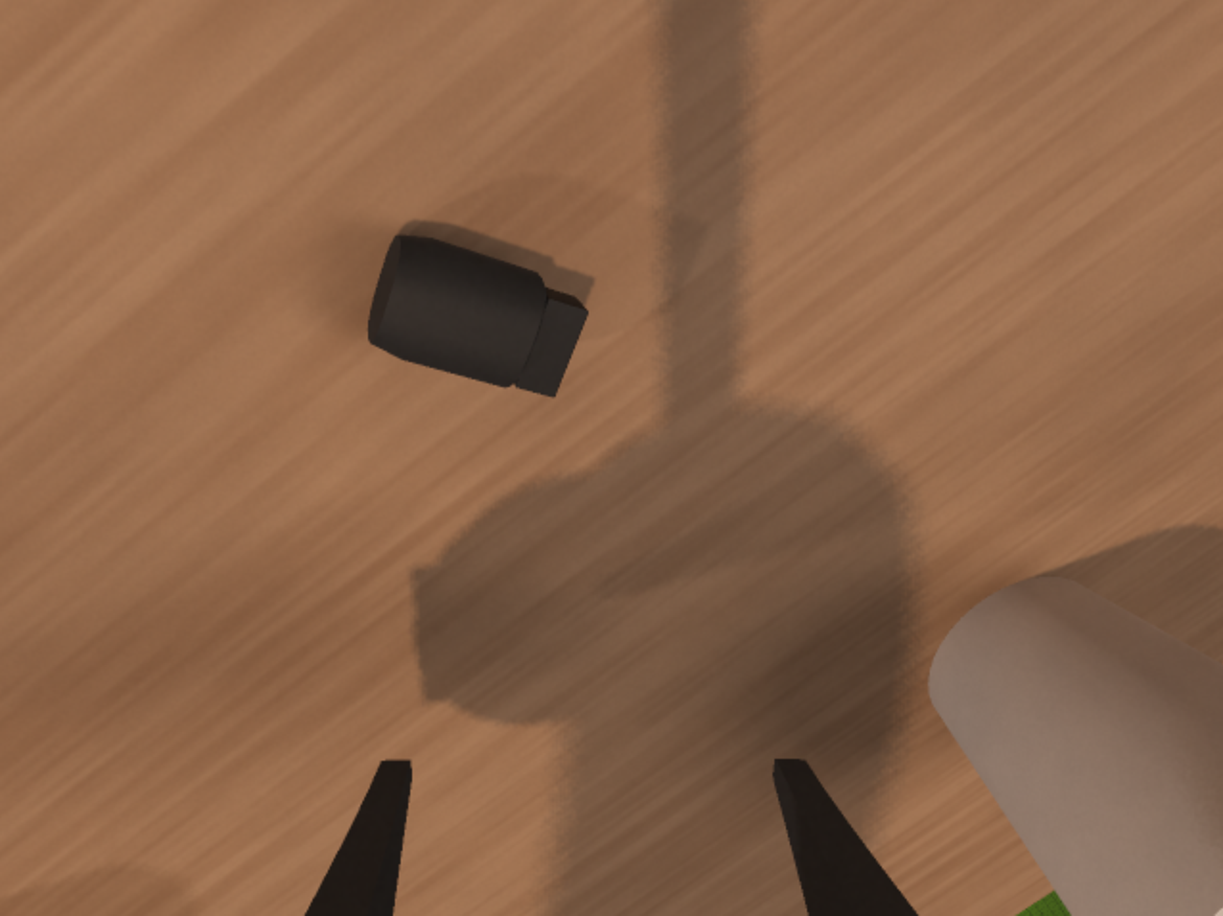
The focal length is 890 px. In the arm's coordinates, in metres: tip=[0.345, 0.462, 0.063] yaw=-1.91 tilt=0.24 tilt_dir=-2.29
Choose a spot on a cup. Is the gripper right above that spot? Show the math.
Cup: at (1145, 761)
Spot straight below the gripper: (544, 638)
Error right in the image ~ 0.112 m
Error up in the image ~ -0.005 m
Image right, in the arm's axes = (cos(yaw), sin(yaw)) = (cos(-1.91), sin(-1.91)) = (-0.333, -0.943)
Image up, in the arm's axes = (-sin(yaw), cos(yaw)) = (0.943, -0.333)
Move = error right * image right + error up * image up = 0.112 * (-0.333, -0.943) + (-0.005) * (0.943, -0.333) = (-0.042, -0.104) m
Target = tip + move = (0.345, 0.462) + (-0.042, -0.104) = (0.303, 0.358) m
Length of the move = sqrt((-0.042)**2 + (-0.104)**2) = 0.112 m
Lined up (within 0.02 m)? 0.112 >= 0.02, so no
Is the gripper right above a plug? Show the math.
Plug: at (472, 317)
Spot straight below the gripper: (544, 638)
Error right in the image ~ -0.017 m
Error up in the image ~ 0.086 m
Image right, in the arm's axes = (cos(yaw), sin(yaw)) = (cos(-1.91), sin(-1.91)) = (-0.333, -0.943)
Image up, in the arm's axes = (-sin(yaw), cos(yaw)) = (0.943, -0.333)
Move = error right * image right + error up * image up = -0.017 * (-0.333, -0.943) + 0.086 * (0.943, -0.333) = (0.087, -0.013) m
Target = tip + move = (0.345, 0.462) + (0.087, -0.013) = (0.432, 0.449) m
Length of the move = sqrt(0.087**2 + (-0.013)**2) = 0.088 m
Lined up (within 0.02 m)? 0.088 >= 0.02, so no
